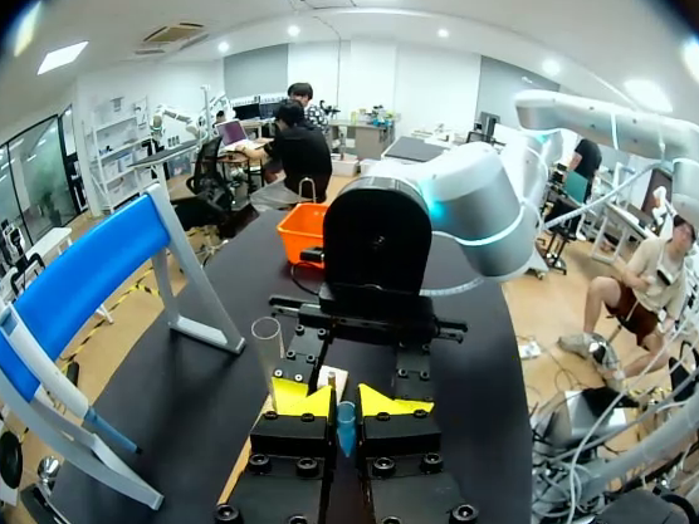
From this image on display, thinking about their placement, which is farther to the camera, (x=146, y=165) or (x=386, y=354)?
(x=146, y=165)

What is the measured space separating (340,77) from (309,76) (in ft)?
1.90

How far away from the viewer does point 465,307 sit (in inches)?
19.75

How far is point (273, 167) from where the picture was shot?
7.806ft

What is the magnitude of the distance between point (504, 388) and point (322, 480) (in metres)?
0.41

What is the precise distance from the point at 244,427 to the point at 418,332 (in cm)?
27.8

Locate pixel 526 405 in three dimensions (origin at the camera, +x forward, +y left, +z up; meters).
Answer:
(0.314, -0.289, -0.222)

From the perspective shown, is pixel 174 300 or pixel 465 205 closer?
pixel 465 205

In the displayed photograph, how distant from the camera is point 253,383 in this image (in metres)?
0.34

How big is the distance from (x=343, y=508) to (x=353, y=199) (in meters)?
0.32

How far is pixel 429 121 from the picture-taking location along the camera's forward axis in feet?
13.77

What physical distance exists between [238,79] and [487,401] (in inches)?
249.76

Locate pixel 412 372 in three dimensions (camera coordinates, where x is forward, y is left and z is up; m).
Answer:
(0.139, -0.036, -0.062)

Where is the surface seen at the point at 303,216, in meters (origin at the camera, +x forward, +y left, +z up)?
(0.652, 0.113, 0.113)

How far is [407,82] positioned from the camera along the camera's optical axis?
3.89 metres

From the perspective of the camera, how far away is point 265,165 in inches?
92.84

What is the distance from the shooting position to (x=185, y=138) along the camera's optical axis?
2.98 meters

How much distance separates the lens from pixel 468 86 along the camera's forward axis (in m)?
3.66

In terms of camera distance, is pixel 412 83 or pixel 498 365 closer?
pixel 498 365

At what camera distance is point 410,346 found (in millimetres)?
164

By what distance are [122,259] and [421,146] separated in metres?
2.40

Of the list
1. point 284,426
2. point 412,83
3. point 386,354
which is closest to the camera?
point 284,426

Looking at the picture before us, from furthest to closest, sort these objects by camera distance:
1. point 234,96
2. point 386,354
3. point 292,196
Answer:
point 234,96 > point 292,196 > point 386,354
